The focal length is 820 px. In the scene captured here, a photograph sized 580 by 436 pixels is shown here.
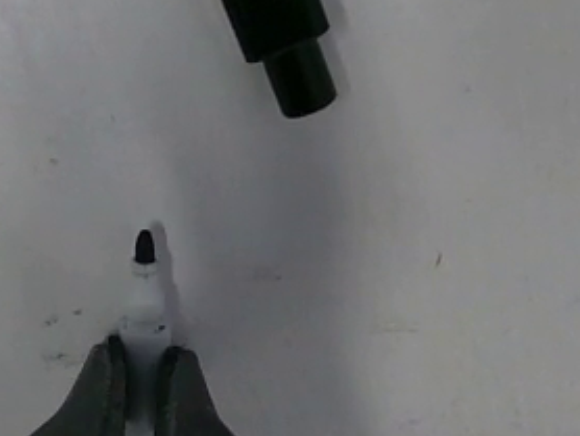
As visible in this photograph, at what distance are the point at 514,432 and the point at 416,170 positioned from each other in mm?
59

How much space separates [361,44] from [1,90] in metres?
0.057

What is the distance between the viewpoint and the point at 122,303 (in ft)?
0.468

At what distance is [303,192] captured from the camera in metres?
0.138

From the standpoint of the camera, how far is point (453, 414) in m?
0.159

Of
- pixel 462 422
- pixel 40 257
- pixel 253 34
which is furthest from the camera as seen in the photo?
pixel 462 422

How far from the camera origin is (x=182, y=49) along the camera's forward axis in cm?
12.7

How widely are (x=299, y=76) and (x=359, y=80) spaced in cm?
1.4

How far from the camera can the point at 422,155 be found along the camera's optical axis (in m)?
0.138

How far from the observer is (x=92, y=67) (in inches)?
4.98

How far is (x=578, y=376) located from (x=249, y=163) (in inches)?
2.95

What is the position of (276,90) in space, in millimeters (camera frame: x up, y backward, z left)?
(19, -123, 2)

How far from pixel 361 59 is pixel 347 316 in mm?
46

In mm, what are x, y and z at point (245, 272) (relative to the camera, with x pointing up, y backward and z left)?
(-10, -143, 8)

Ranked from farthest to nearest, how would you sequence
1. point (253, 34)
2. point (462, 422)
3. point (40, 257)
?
point (462, 422)
point (40, 257)
point (253, 34)

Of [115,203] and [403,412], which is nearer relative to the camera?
[115,203]

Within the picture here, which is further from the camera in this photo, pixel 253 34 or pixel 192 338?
pixel 192 338

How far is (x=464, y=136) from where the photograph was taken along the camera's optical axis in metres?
0.137

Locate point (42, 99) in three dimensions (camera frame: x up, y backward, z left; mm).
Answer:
(19, -127, 39)

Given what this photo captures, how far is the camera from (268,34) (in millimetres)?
117

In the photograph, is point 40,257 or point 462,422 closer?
point 40,257

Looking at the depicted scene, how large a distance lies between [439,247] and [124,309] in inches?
2.20

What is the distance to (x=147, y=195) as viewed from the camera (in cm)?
13.5
